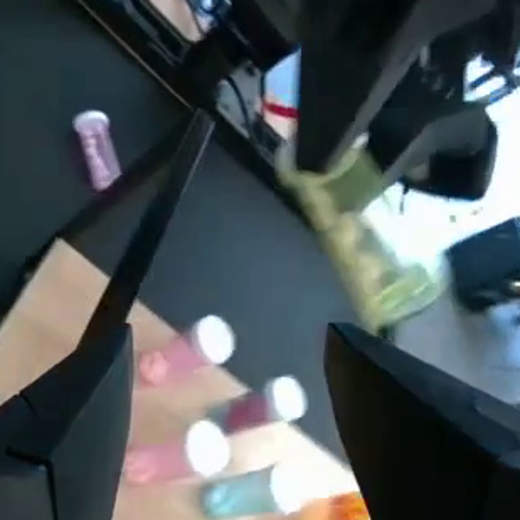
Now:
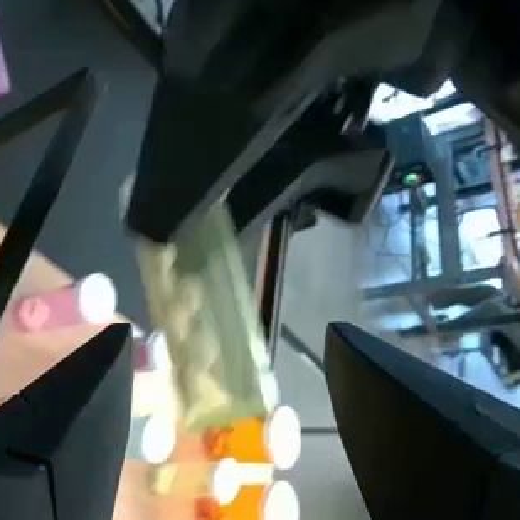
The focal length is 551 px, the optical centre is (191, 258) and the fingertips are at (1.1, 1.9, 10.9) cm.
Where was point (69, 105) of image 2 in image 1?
[175, 154]
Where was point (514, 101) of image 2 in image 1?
out of view
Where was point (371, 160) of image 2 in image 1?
[477, 122]
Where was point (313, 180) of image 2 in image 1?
[430, 143]
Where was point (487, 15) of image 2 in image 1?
out of view
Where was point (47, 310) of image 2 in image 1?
[166, 363]
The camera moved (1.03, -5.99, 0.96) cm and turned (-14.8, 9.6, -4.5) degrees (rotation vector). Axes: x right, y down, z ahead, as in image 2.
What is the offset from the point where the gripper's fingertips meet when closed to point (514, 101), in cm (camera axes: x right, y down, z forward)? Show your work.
Same point in image 1: out of view, so can't triangulate
Estimated depth: about 15.6 cm
Right of the camera: about 9.3 cm
Down from the camera: about -4.5 cm
From the fingertips = (right, down, depth) - fingertips = (9.3, -4.5, 15.6) - (1.1, 1.9, 10.9) = (8.2, -6.4, 4.7) cm
Between the fingers? no
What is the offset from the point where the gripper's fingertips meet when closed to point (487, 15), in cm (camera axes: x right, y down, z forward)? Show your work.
Same point in image 1: out of view, so can't triangulate
Estimated depth: about 14.8 cm
Right of the camera: about 8.1 cm
Down from the camera: about -6.6 cm
From the fingertips = (right, down, depth) - fingertips = (8.1, -6.6, 14.8) - (1.1, 1.9, 10.9) = (7.0, -8.5, 3.9) cm
Between the fingers? no
